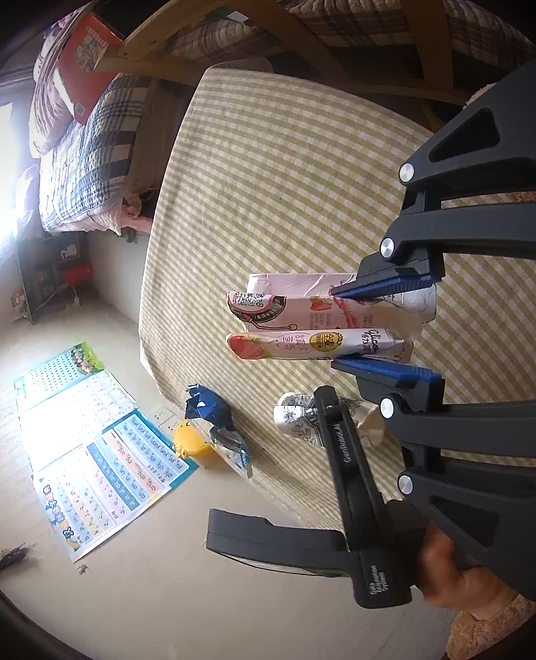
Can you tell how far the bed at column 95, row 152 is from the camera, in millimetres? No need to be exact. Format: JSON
{"answer_mm": 245}
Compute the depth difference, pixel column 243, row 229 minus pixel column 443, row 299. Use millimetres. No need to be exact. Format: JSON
{"answer_mm": 72}
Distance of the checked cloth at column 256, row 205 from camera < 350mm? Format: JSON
{"answer": true}
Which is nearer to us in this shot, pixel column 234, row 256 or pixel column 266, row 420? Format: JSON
{"answer": "pixel column 234, row 256"}
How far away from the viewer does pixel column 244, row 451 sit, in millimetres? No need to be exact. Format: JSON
{"answer_mm": 321}
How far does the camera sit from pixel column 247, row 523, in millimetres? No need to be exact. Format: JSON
{"answer_mm": 107}
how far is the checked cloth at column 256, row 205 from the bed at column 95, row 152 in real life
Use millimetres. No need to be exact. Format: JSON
{"answer_mm": 325}
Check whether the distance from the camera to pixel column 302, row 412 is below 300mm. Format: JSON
{"answer": true}
